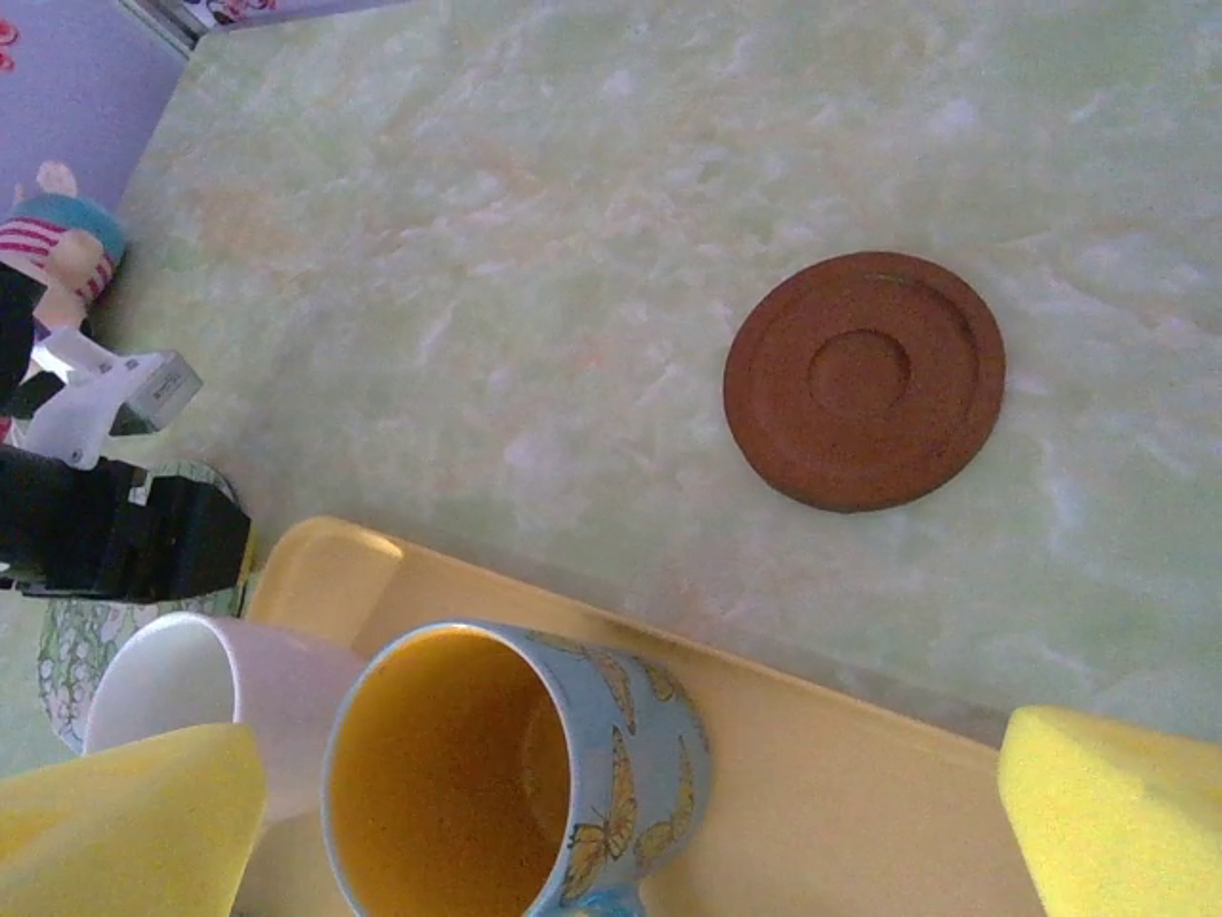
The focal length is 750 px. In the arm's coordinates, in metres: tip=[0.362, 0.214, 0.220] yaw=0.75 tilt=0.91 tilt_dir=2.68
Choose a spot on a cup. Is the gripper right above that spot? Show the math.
Cup: at (520, 772)
Going straight down, the gripper lands at: (865, 758)
Error right in the image: about -0.135 m
Error up in the image: about -0.003 m
Image right, in the arm's axes = (cos(yaw), sin(yaw)) = (cos(0.75), sin(0.75)) = (0.732, 0.682)
Image up, in the arm's axes = (-sin(yaw), cos(yaw)) = (-0.682, 0.732)
Move = error right * image right + error up * image up = -0.135 * (0.732, 0.682) + (-0.003) * (-0.682, 0.732) = (-0.097, -0.094) m
New position = tip + move = (0.362, 0.214) + (-0.097, -0.094) = (0.265, 0.120) m
Distance to move = sqrt((-0.097)^2 + (-0.094)^2) = 0.135 m
Lined up (within 0.02 m)? 0.135 >= 0.02, so no
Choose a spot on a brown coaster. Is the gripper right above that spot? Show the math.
Brown coaster: at (867, 367)
Going straight down, the gripper lands at: (865, 758)
Error right in the image: about 0.022 m
Error up in the image: about 0.147 m
Image right, in the arm's axes = (cos(yaw), sin(yaw)) = (cos(0.75), sin(0.75)) = (0.732, 0.682)
Image up, in the arm's axes = (-sin(yaw), cos(yaw)) = (-0.682, 0.732)
Move = error right * image right + error up * image up = 0.022 * (0.732, 0.682) + 0.147 * (-0.682, 0.732) = (-0.084, 0.123) m
New position = tip + move = (0.362, 0.214) + (-0.084, 0.123) = (0.278, 0.337) m
Distance to move = sqrt((-0.084)^2 + 0.123^2) = 0.149 m
Lined up (within 0.02 m)? 0.149 >= 0.02, so no
